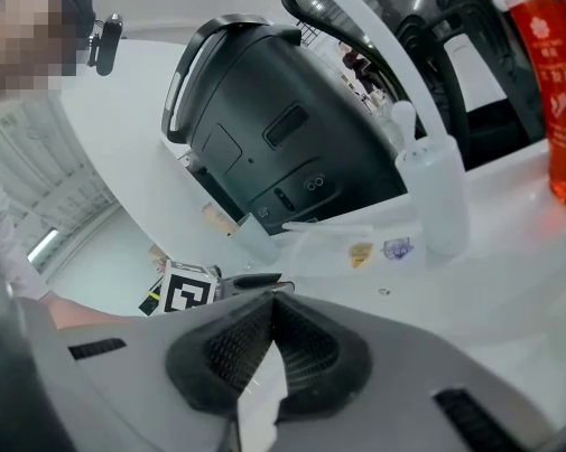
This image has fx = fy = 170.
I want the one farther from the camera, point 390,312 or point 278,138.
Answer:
point 278,138
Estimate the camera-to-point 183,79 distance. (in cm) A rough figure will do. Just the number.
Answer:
30
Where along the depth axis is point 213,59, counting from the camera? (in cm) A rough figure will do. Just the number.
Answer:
30
